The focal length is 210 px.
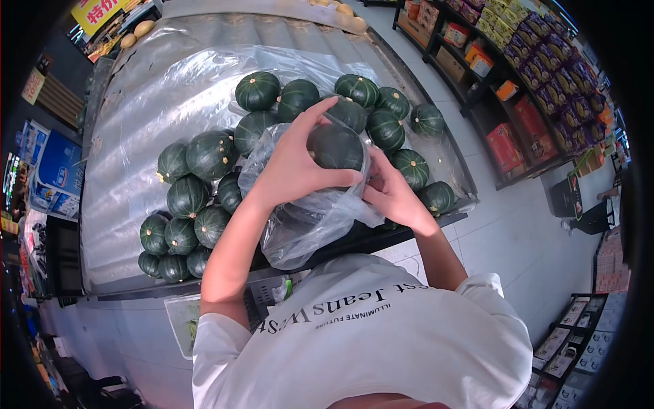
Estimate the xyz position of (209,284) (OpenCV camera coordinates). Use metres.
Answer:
(-0.157, 0.101, 0.268)

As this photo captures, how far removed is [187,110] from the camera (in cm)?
37.4

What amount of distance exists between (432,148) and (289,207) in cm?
44.7

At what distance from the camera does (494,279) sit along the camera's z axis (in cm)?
20.6

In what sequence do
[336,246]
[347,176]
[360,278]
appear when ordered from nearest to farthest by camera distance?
[347,176]
[360,278]
[336,246]

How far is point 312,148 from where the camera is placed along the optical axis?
242mm

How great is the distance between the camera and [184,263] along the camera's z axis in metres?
0.40

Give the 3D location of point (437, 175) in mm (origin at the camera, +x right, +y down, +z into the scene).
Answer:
(315, -104, 475)

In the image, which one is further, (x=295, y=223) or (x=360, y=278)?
(x=360, y=278)

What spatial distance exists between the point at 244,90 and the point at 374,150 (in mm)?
264

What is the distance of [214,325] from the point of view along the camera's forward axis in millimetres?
238

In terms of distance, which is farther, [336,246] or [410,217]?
[336,246]

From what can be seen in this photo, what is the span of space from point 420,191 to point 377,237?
0.414 feet

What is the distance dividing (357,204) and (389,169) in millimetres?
73

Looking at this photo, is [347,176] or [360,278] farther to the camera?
[360,278]

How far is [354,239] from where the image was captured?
1.253 ft

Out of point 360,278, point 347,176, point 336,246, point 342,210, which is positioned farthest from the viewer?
point 336,246

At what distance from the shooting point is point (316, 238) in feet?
0.80

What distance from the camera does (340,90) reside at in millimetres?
386

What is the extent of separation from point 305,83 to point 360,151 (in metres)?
0.18

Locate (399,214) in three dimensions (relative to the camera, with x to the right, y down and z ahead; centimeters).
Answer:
(10.9, -0.2, 25.9)

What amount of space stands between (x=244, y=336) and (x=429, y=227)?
296 millimetres

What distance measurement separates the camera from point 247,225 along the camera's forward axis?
0.788ft
